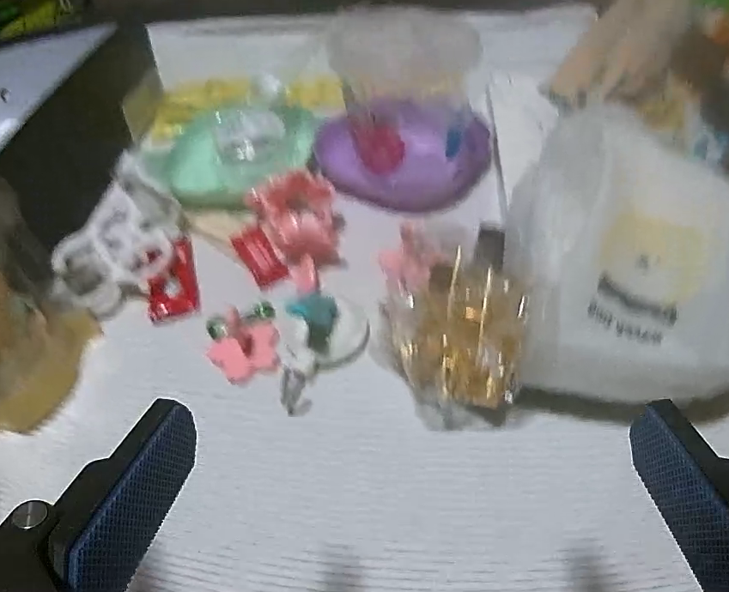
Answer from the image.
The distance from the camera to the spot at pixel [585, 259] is 23 cm.
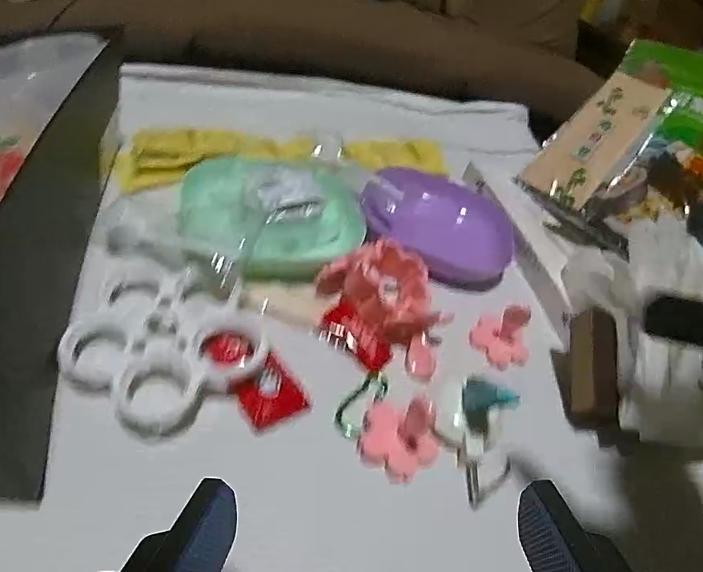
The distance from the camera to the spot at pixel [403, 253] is 31 cm.
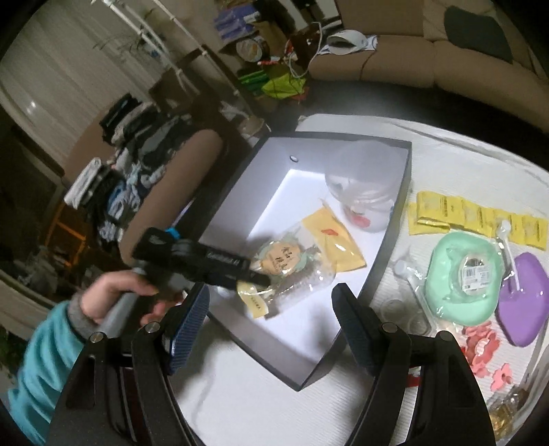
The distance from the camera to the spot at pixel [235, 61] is 129 cm.
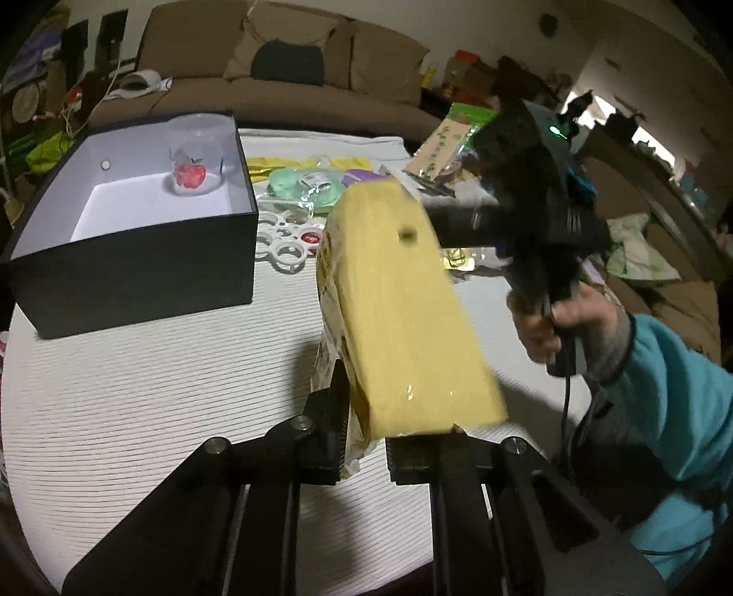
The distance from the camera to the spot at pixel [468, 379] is 9 cm.
